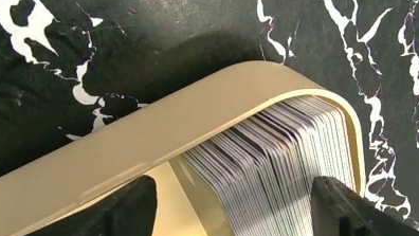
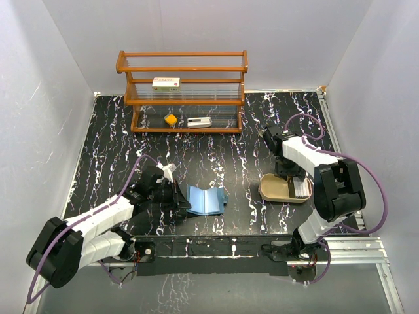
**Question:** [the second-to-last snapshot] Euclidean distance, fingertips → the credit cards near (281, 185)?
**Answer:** 1.8 centimetres

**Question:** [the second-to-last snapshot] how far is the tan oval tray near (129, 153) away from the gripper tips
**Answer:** 3.7 centimetres

